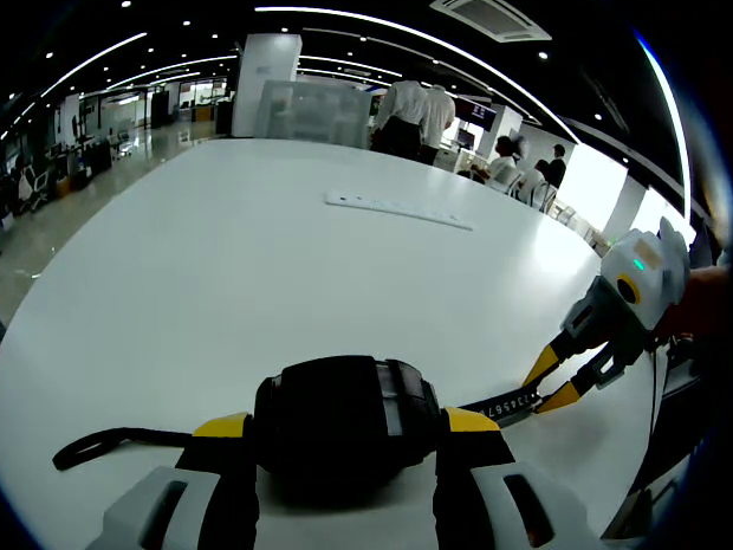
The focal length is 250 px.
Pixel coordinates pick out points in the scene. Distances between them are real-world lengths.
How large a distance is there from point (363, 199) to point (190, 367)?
38.5 centimetres

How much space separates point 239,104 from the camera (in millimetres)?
3431

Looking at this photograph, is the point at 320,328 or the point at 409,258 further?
the point at 409,258

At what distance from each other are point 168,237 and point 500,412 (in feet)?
1.29

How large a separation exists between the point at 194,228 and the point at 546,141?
23.332 feet

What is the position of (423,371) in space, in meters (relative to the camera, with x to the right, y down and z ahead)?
(0.047, 0.078, 0.190)

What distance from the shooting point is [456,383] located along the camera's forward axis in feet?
0.61

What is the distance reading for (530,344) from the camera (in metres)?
0.25

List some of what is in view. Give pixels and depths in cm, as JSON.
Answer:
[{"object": "black tape measure", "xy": [346, 419], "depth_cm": 7.0}]

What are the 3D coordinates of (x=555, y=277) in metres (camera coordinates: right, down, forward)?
(0.423, -0.002, 0.448)

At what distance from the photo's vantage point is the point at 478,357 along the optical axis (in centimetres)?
21.5

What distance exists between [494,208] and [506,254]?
35.0 centimetres

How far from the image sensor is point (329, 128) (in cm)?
90.1

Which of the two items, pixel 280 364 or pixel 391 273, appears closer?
pixel 280 364

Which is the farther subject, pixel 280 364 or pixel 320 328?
pixel 320 328

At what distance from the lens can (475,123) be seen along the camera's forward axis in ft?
10.10

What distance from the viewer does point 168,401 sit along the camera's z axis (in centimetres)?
11.2

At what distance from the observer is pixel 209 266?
219 millimetres
